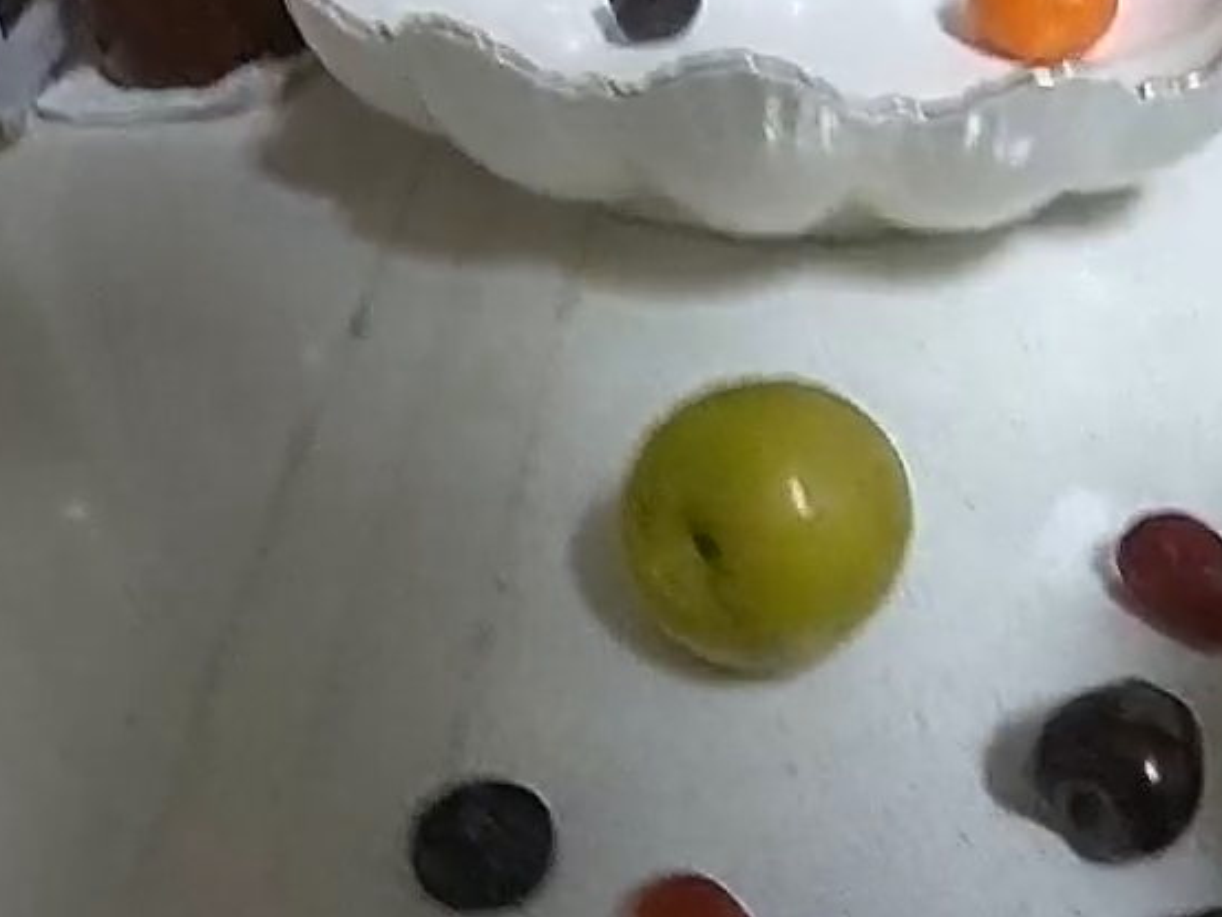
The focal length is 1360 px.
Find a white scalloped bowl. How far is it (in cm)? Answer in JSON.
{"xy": [1083, 149], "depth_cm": 26.8}
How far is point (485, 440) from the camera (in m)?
0.276
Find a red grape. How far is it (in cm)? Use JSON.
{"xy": [1194, 580], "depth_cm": 23.4}
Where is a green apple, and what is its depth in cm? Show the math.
Pixel: (767, 524)
Endpoints: (702, 663), (822, 388)
Apparent size = sqrt((822 - 702)**2 + (663 - 388)**2) = 300 px
Real size ~ 4.9 cm
Distance = focal length * real size / apparent size = 1360 * 4.9 / 300 = 22.2 cm
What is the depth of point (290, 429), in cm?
28.0
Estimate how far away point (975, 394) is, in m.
0.284
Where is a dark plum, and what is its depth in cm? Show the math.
Pixel: (1121, 772)
Endpoints: (1035, 801), (1203, 745)
Apparent size = sqrt((1203 - 1035)**2 + (801 - 745)**2) = 177 px
Real size ~ 2.8 cm
Distance = focal length * real size / apparent size = 1360 * 2.8 / 177 = 21.5 cm
